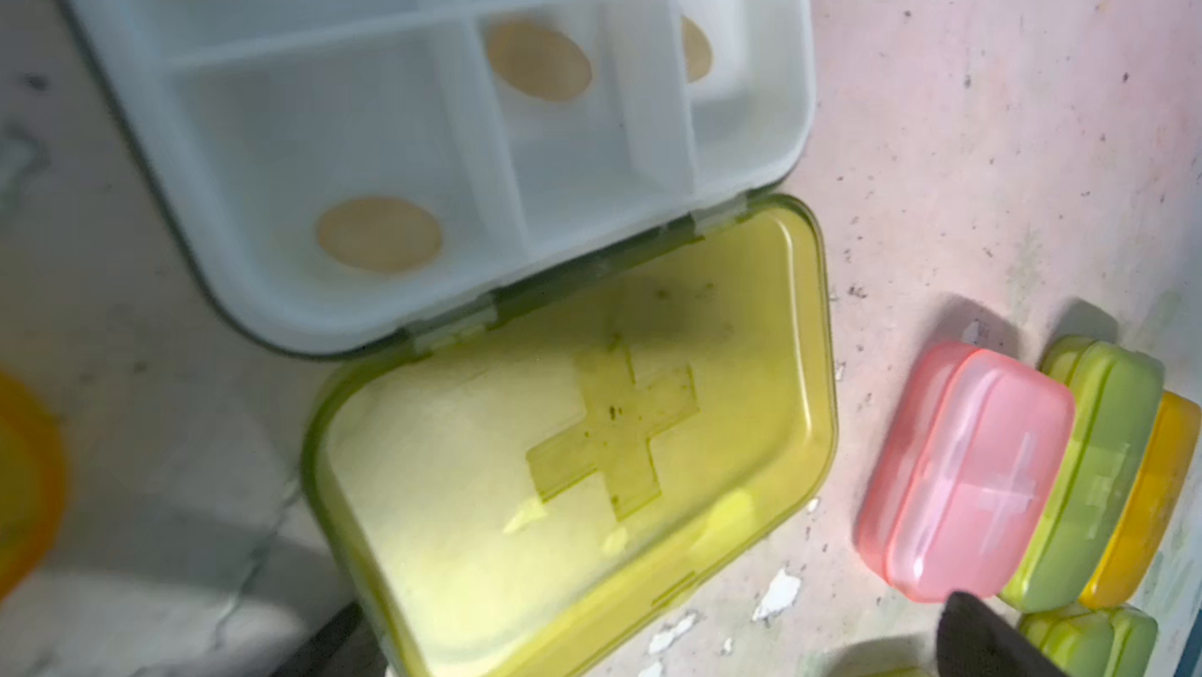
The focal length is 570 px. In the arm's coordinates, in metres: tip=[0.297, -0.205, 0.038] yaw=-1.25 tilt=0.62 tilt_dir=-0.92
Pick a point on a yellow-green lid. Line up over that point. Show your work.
Yellow-green lid: pixel (545, 467)
Going straight down, the gripper lands at: (591, 518)
Error right in the picture ≈ -0.009 m
Error up in the picture ≈ 0.014 m
Picture right, in the arm's axes = (cos(yaw), sin(yaw)) = (cos(-1.25), sin(-1.25)) = (0.315, -0.949)
Picture up, in the arm's axes = (-sin(yaw), cos(yaw)) = (0.949, 0.315)
Move = error right × picture right + error up × picture up = -0.009 × (0.315, -0.949) + 0.014 × (0.949, 0.315) = (0.010, 0.013) m
Goal = tip + move = (0.297, -0.205) + (0.010, 0.013) = (0.307, -0.192) m
Length of the move = √(0.010² + 0.013²) = 0.016 m
Lined up before the move (within 0.02 m)? 0.016 < 0.02, so yes
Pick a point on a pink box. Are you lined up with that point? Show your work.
Pink box: pixel (977, 439)
Going straight down, the gripper lands at: (591, 518)
Error right in the picture ≈ 0.107 m
Error up in the picture ≈ -0.009 m (measured in the arm's xy plane; from this camera angle, the point appears above the landing spot)
Picture right, in the arm's axes = (cos(yaw), sin(yaw)) = (cos(-1.25), sin(-1.25)) = (0.315, -0.949)
Picture up, in the arm's axes = (-sin(yaw), cos(yaw)) = (0.949, 0.315)
Move = error right × picture right + error up × picture up = 0.107 × (0.315, -0.949) + (-0.009) × (0.949, 0.315) = (0.025, -0.104) m
Goal = tip + move = (0.297, -0.205) + (0.025, -0.104) = (0.322, -0.309) m
Length of the move = √(0.025² + (-0.104)²) = 0.107 m
Lined up (within 0.02 m)? 0.107 ≥ 0.02, so no
